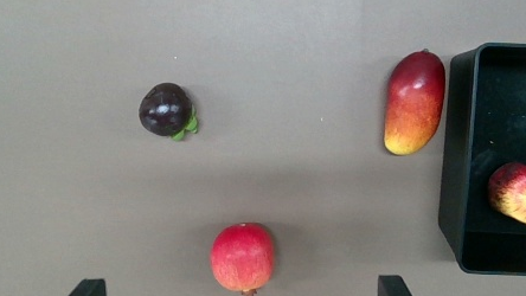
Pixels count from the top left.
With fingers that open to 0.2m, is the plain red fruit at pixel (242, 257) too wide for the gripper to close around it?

no

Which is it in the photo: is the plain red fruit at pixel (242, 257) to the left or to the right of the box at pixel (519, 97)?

left

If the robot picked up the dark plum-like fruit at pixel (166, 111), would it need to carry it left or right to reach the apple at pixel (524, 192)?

right

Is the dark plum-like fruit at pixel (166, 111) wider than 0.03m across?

yes

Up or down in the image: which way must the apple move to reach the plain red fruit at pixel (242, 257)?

down

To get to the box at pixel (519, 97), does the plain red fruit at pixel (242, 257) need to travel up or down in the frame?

up

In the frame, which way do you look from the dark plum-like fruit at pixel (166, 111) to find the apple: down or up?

down

